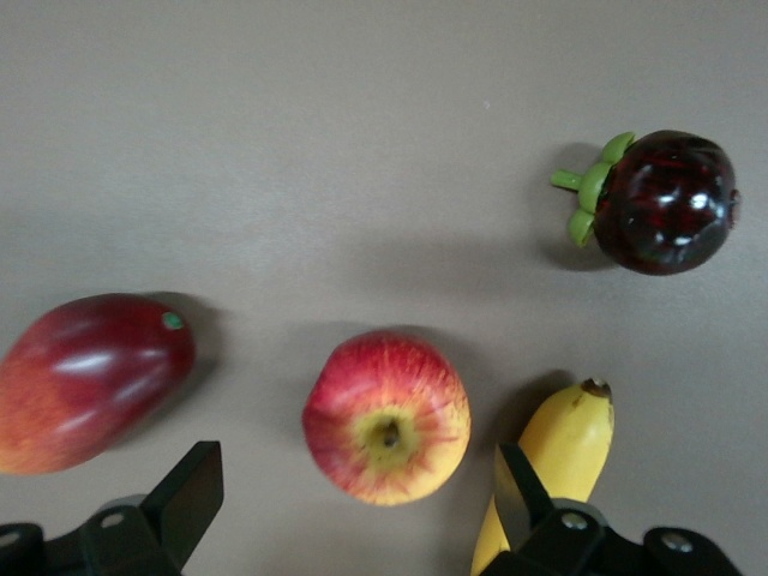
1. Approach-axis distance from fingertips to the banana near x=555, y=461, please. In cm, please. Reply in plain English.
4.8 cm in the pointing direction.
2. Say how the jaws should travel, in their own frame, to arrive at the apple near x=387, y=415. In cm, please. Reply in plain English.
Should be 1.0 cm right, 1.0 cm up and 2.6 cm forward.
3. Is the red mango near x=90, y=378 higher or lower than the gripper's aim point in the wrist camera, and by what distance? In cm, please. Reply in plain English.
Just 2.3 cm up.
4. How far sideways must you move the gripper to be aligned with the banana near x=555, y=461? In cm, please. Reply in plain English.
Just about 8.7 cm right.
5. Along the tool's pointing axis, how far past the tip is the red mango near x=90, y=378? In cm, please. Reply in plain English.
That'd be 3.5 cm.
